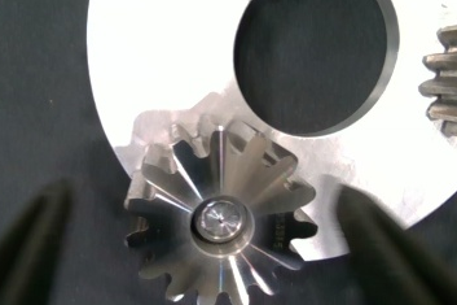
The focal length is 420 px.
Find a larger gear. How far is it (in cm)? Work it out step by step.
Position in the image: (216, 229)
Endpoints: (215, 131), (226, 293)
Size in pixels = √((226 − 215)² + (293 − 131)²) = 162 px
Real size ≈ 4.4 cm
Distance = focal length × real size / size in pixels = 420 × 4.4 / 162 = 11.4 cm
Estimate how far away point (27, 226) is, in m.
0.107
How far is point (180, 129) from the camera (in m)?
0.130
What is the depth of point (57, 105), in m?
0.141
